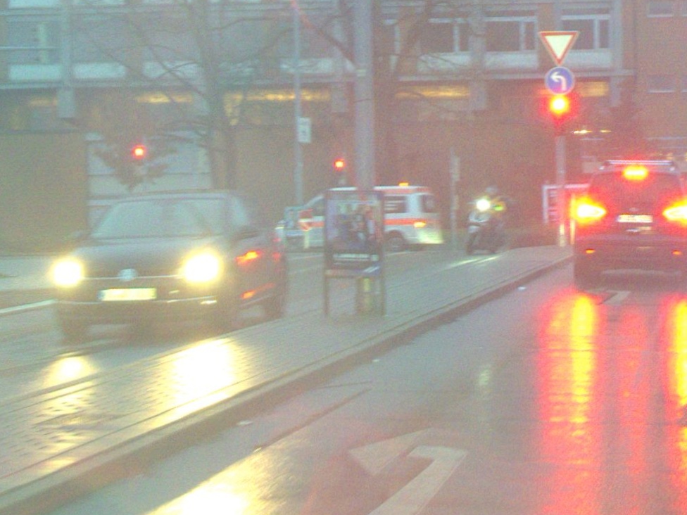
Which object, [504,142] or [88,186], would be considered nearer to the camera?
[88,186]

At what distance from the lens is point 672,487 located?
166ft

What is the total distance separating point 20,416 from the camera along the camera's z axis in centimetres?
1049

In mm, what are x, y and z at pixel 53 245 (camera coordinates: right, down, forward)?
(-1259, -50, 10519)

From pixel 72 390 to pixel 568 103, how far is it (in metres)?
41.2

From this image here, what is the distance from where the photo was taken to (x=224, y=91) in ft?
34.4

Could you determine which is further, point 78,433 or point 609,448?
point 609,448

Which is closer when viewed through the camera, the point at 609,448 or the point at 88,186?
the point at 88,186

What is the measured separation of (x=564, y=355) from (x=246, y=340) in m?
41.1

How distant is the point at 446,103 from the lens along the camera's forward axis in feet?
169

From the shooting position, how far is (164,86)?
10.5 meters

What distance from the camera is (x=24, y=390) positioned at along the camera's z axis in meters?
10.5

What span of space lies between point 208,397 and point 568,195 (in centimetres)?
4106

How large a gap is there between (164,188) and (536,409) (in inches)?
1614

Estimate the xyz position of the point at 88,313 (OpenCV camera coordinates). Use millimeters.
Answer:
(-1110, 241, 10541)

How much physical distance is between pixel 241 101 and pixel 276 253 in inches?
26.9

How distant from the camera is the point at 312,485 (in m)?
10.4

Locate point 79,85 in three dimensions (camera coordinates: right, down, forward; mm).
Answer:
(-1143, -738, 10447)

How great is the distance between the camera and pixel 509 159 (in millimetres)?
51236

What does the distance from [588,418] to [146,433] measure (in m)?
41.3

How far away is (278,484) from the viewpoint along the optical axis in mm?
10366
